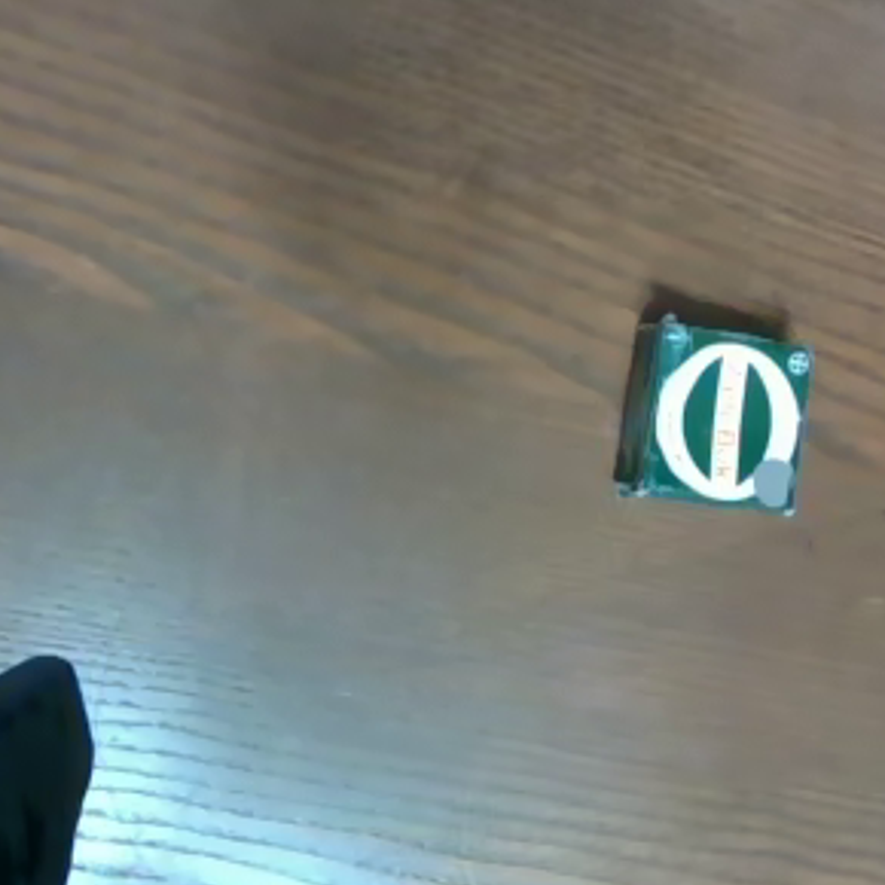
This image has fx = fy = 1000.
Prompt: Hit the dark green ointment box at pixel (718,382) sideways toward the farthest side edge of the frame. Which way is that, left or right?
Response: Left

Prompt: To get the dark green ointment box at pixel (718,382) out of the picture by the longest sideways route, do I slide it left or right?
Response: Left

